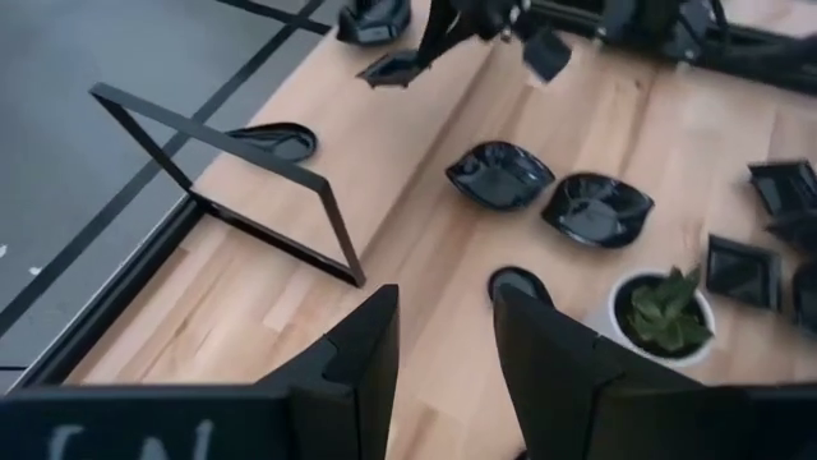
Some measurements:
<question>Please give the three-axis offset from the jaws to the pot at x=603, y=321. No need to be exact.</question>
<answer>139 mm to the right / 119 mm down / 184 mm forward</answer>
